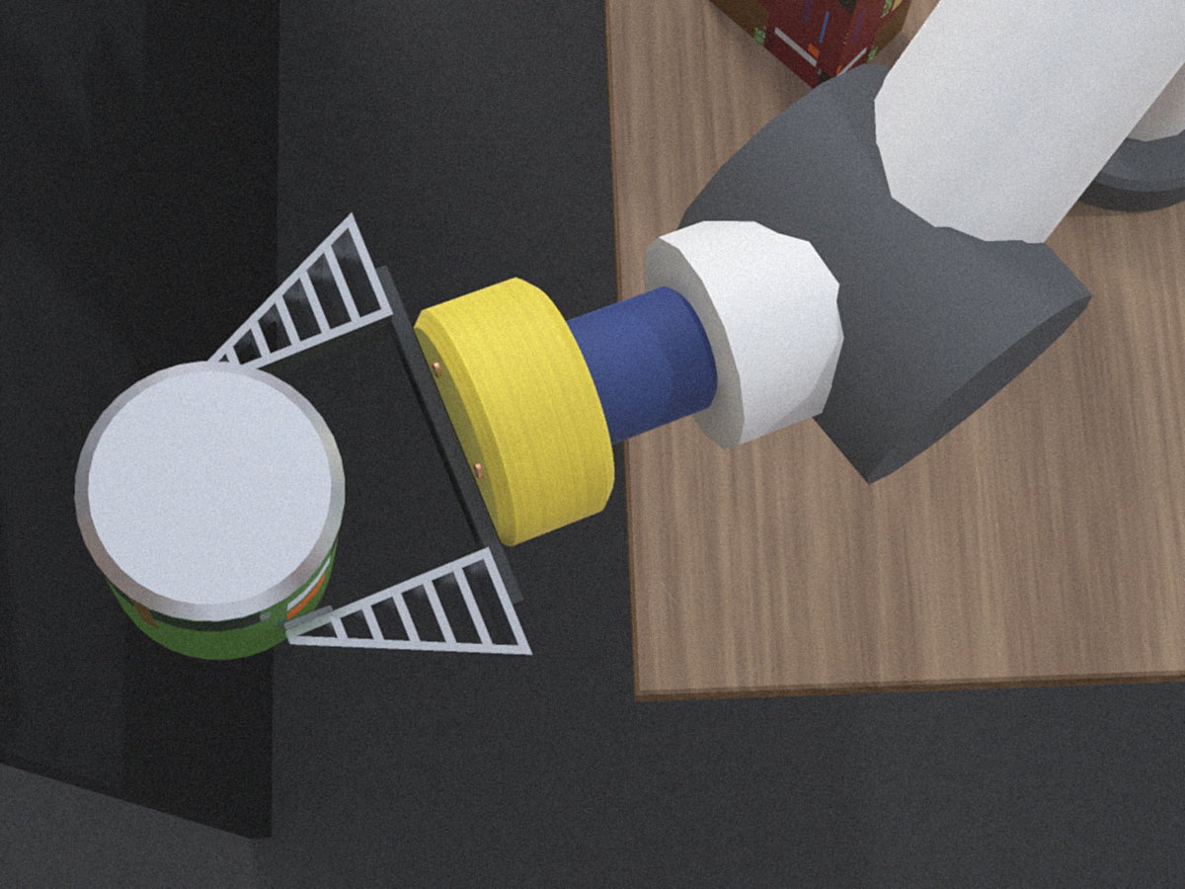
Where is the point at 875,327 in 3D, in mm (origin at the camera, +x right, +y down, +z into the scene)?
(88, -36, 563)

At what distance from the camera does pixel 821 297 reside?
56.5cm

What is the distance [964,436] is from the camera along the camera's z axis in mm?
915

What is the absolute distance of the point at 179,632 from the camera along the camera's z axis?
530 millimetres

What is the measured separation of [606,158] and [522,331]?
1.37 meters

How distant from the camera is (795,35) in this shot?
934 millimetres

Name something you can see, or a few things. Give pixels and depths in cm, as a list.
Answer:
- can (211, 507): 50.0 cm

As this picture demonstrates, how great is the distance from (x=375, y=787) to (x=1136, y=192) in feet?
3.39

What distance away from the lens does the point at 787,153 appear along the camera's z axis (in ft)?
1.88

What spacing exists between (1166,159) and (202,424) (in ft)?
1.94

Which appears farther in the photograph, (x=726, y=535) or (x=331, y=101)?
(x=331, y=101)

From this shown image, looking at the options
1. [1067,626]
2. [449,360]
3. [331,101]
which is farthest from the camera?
[331,101]

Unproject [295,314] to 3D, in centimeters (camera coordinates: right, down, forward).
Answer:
(-30.2, -13.2, 183.9)

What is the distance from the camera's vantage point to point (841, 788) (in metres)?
1.71

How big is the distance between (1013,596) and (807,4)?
12.25 inches

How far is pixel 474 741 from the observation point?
1725 mm

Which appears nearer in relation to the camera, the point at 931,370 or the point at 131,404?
the point at 131,404

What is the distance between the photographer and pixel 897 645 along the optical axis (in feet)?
2.91
